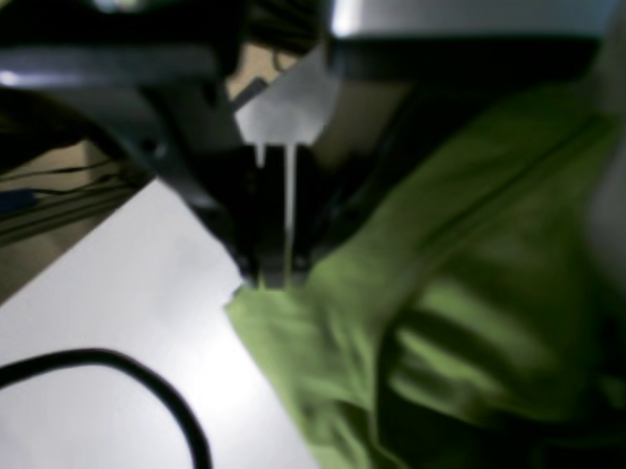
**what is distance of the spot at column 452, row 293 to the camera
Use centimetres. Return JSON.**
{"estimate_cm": 18.2}

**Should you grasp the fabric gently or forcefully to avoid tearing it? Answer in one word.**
Gently

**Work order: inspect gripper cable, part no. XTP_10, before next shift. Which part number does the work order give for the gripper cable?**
XTP_10

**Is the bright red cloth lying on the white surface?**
The cloth on the white surface is green, not red.

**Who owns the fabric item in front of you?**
I can't tell from the photo.

